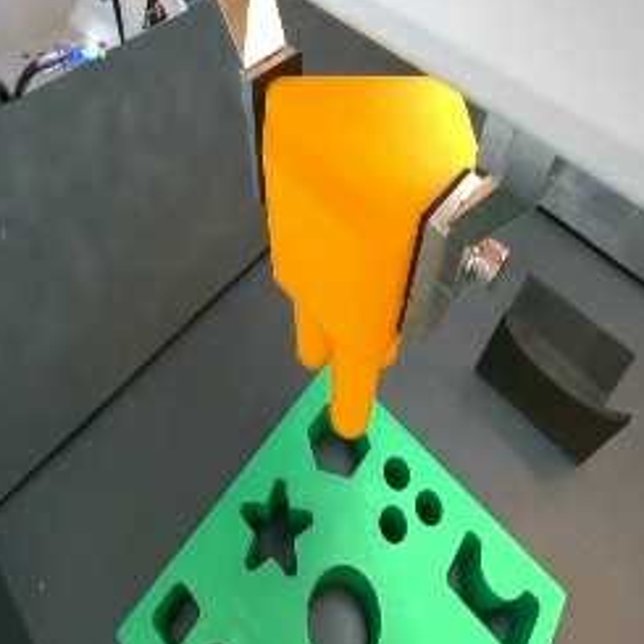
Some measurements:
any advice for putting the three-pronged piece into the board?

line its prongs up with the three small round holes

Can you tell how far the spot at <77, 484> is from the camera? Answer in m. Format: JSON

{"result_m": 0.362}

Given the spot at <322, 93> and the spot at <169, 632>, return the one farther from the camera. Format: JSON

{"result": "spot at <169, 632>"}

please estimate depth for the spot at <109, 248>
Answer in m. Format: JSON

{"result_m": 0.388}

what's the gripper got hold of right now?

an orange block with prongs

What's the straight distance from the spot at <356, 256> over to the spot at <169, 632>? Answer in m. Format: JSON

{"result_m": 0.295}

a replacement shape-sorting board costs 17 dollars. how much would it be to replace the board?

17 dollars

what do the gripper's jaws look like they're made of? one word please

metal

